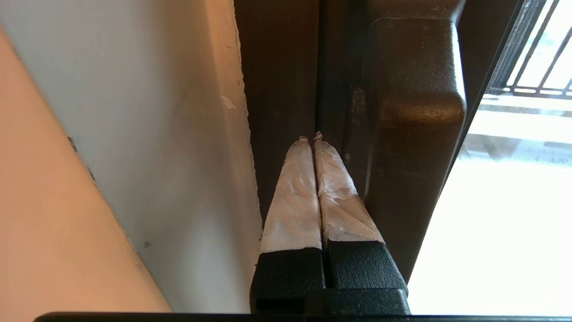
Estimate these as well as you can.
<question>Give me the range from the camera to pixel [445, 280].
1) 0.72 m 2) 1.10 m</question>
<answer>2)</answer>
<question>what depth is pixel [543, 234] at
1) 1.84 m 2) 1.22 m</question>
<answer>2)</answer>
<question>Give me the depth of pixel [489, 249].
1) 0.66 m 2) 0.37 m 3) 1.19 m 4) 2.14 m</question>
<answer>3)</answer>
